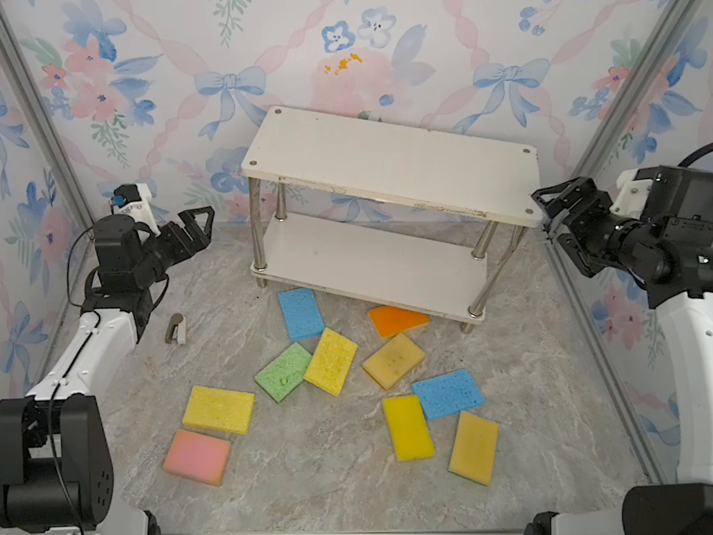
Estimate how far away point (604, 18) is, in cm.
88.0
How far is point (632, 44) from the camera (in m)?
0.915
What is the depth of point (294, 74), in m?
0.969
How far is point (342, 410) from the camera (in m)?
0.929
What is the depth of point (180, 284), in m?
1.116
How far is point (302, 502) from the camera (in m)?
0.821
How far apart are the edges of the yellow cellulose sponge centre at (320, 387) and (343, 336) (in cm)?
11.9
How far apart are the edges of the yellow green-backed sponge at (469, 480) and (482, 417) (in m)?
0.120
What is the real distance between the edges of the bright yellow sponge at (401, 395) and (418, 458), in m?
0.115
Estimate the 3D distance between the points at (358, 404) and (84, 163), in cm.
81.3
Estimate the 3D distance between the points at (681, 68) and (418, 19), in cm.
47.3
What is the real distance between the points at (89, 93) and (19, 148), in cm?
17.7
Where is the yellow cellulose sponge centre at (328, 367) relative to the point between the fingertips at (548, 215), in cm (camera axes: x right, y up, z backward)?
-31.8, -27.1, -22.0
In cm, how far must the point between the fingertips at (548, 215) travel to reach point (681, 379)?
33.0
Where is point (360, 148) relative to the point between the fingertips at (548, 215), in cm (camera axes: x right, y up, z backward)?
-26.6, 13.8, -14.0
